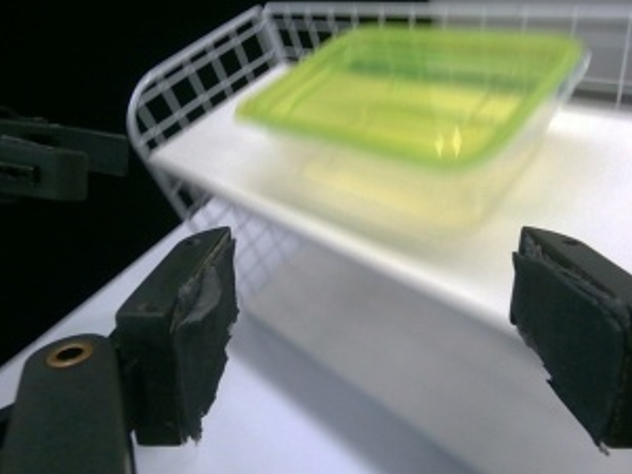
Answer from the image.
- the box @ (416, 97) further than 100 mm from cam
[A] Yes
[B] No
- [A] Yes
- the spot at pixel (622, 202) further than 300 mm from cam
[A] No
[B] Yes
- [A] No
- the spot at pixel (255, 393) further than 200 mm from cam
[A] No
[B] Yes
- [B] Yes
- the spot at pixel (406, 342) further than 900 mm from cam
[A] Yes
[B] No
- [B] No
- the spot at pixel (439, 410) further than 700 mm from cam
[A] Yes
[B] No
- [B] No
